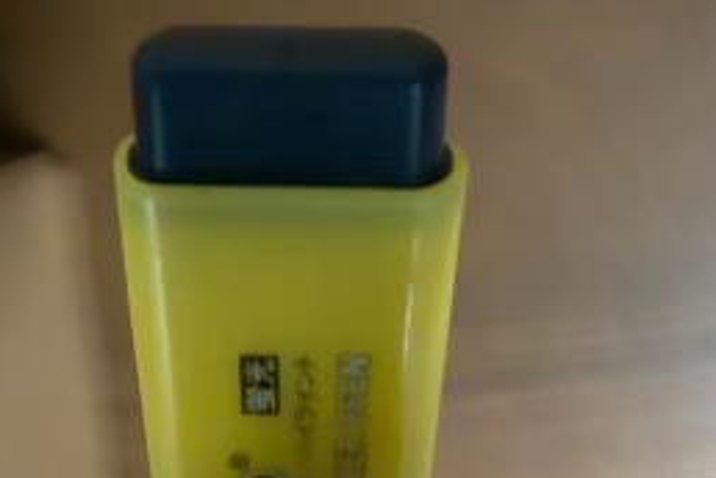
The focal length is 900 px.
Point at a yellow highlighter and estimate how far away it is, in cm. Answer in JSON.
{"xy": [290, 170], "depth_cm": 6.4}
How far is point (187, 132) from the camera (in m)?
0.064
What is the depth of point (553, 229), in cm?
24.2
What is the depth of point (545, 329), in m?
0.250
